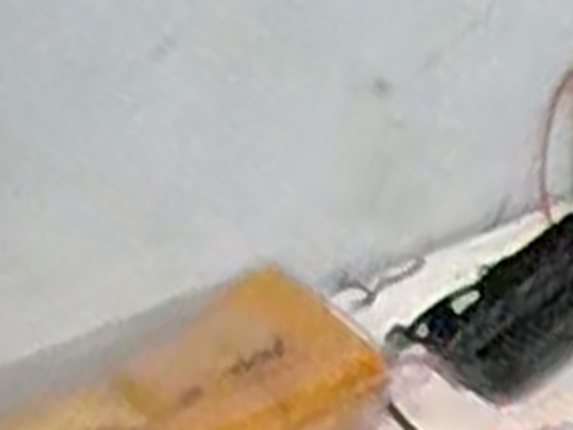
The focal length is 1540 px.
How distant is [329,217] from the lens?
670 millimetres

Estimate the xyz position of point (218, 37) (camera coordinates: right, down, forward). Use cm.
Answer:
(-2.5, -6.7, 58.8)

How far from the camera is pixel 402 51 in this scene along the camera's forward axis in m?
0.647

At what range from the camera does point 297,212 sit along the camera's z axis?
66.4 cm

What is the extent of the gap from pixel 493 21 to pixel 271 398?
20.4 cm

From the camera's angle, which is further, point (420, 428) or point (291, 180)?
point (291, 180)

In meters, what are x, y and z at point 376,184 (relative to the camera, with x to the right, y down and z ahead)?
(0.039, -0.013, 0.663)

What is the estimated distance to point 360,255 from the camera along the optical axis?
681 mm

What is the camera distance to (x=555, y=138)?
2.279 ft

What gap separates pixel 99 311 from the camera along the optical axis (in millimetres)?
647

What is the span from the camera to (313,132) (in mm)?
641

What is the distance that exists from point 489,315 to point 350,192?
0.085 meters

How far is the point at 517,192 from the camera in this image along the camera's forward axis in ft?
2.311

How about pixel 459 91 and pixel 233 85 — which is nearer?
pixel 233 85

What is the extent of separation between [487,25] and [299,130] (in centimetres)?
9.9

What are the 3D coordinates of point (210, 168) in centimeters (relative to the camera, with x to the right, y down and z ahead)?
(-3.0, -1.9, 63.0)

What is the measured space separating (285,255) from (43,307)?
10.9cm

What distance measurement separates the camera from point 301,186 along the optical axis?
658 millimetres

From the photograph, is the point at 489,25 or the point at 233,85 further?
the point at 489,25

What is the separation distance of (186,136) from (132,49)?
61mm

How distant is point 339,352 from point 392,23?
0.146m
